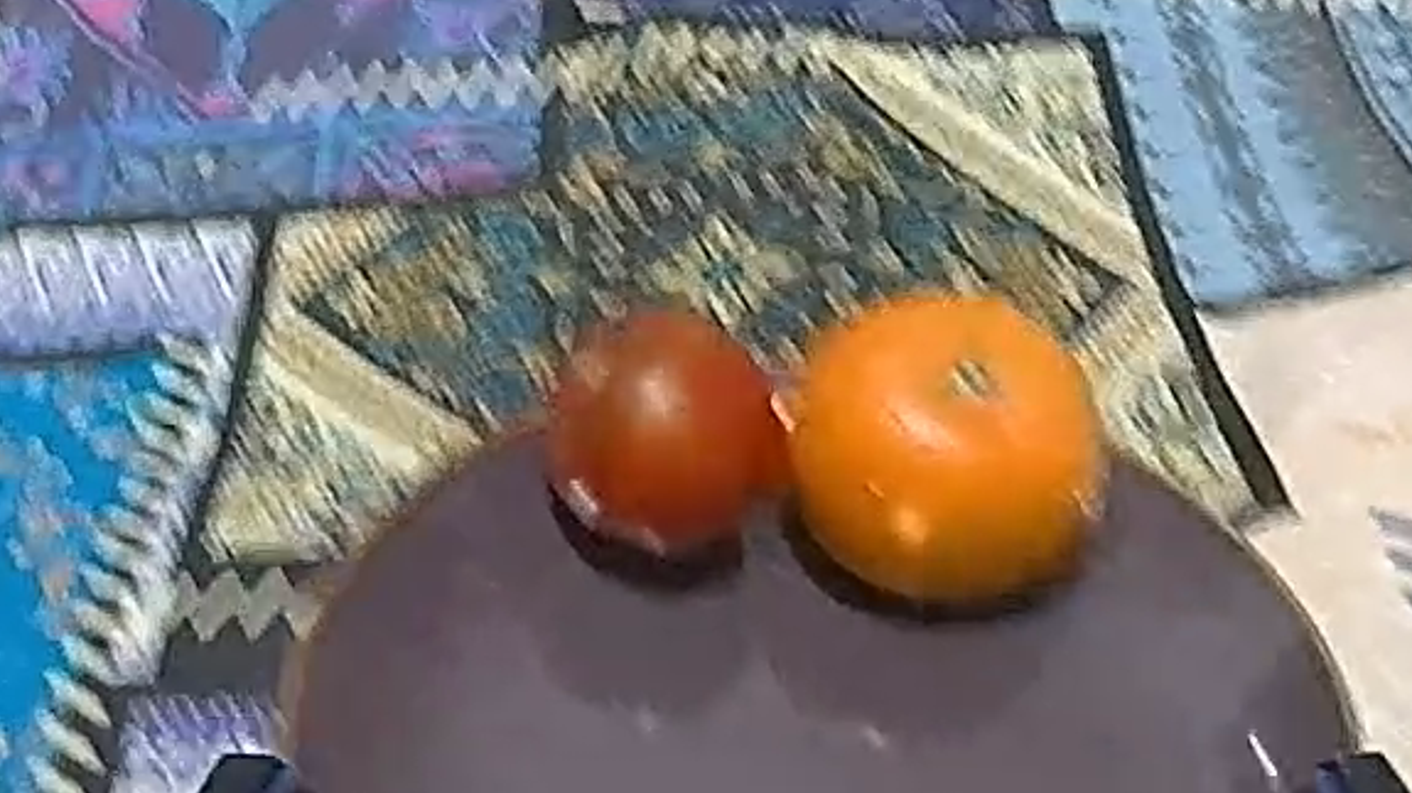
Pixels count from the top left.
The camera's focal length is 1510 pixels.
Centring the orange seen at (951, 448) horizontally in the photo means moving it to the left.
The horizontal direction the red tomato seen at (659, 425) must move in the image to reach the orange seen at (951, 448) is right.
